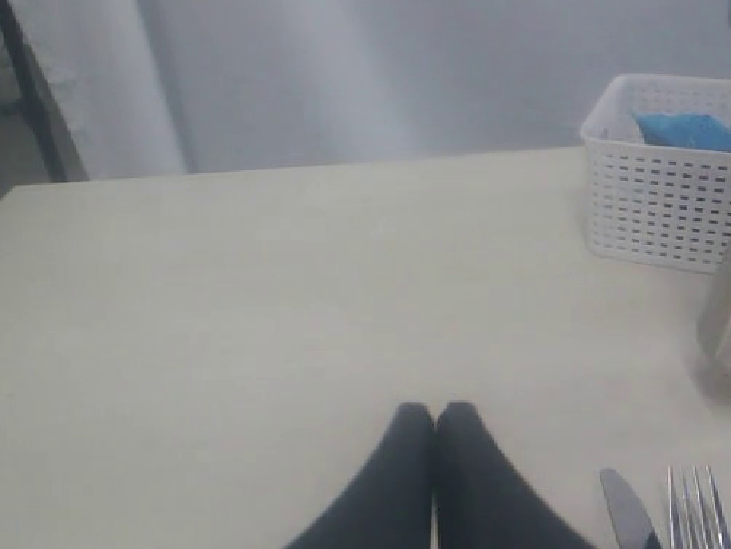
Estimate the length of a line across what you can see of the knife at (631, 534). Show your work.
Actual size ≈ 1.6 cm
Endpoints: (618, 539), (652, 528)
Size in pixels = √((652 − 618)² + (539 − 528)²) = 36 px
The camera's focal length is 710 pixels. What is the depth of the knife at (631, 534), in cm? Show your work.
Distance from the camera = focal length × actual size ÷ size in pixels = 710 × 1.6 ÷ 36 = 31.6 cm
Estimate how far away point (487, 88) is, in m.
0.777
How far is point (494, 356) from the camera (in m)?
0.433
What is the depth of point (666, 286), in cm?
48.6
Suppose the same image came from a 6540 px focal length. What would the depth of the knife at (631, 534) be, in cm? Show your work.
Distance from the camera = focal length × actual size ÷ size in pixels = 6540 × 1.6 ÷ 36 = 290.7 cm
